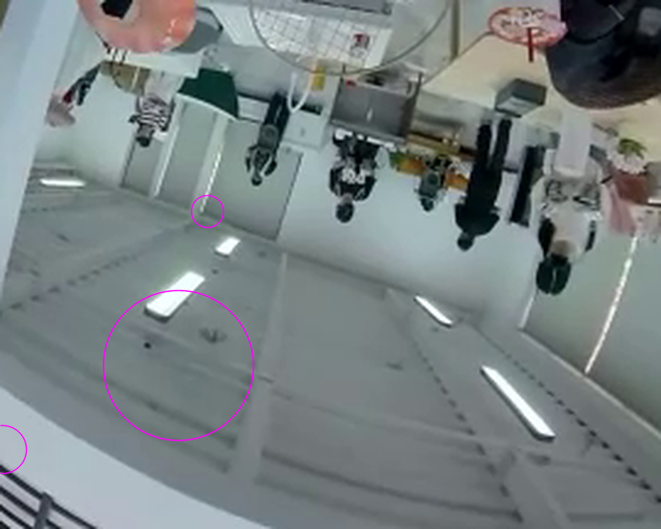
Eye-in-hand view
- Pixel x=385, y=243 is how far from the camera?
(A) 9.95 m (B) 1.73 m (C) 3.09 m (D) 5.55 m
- D
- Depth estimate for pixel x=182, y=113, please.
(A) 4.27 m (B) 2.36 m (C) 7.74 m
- A
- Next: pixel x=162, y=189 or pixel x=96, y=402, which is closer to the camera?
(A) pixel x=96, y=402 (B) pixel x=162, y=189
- A
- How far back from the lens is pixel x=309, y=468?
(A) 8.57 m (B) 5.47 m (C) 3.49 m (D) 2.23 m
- D
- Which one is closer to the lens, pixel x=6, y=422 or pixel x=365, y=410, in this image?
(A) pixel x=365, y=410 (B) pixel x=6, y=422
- B
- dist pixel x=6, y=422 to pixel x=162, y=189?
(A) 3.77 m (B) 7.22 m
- A
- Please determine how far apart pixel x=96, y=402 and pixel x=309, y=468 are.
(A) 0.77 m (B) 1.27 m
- B
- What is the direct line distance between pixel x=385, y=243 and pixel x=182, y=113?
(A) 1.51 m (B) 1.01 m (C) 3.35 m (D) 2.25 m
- C
